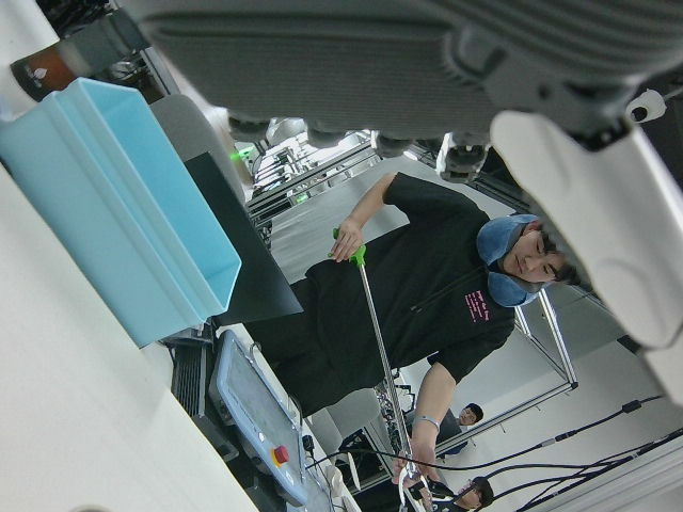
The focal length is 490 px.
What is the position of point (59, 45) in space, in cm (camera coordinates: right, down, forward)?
(-39.9, -29.4, 69.1)

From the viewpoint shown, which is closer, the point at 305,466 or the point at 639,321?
the point at 639,321

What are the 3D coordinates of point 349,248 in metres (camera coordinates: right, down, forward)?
(0.018, -0.018, 1.447)

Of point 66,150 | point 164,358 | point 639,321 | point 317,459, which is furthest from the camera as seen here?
point 317,459

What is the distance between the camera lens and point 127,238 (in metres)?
0.589

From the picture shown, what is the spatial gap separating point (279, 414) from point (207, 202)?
44.4cm

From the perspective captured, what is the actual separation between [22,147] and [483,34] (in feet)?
2.026

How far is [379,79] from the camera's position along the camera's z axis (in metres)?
0.080

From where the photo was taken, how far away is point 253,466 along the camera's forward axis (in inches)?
32.57

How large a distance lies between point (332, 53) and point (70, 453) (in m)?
0.480

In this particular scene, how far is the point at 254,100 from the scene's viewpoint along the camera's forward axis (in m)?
0.089

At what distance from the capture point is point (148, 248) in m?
0.593

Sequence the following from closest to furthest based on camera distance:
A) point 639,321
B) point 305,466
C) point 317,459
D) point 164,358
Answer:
point 639,321
point 164,358
point 305,466
point 317,459

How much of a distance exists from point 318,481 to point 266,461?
0.433 metres

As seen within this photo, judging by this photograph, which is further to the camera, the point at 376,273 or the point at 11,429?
the point at 376,273

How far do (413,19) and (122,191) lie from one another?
576 millimetres

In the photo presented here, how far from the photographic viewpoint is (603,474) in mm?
785

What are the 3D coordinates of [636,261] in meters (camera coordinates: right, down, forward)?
(0.055, 0.001, 0.092)

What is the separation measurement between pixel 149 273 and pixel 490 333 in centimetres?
113.0

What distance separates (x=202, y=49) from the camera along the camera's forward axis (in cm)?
7.7

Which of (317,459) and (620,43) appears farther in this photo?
(317,459)

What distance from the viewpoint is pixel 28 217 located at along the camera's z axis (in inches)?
21.34

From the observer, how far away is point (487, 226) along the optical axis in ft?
4.765
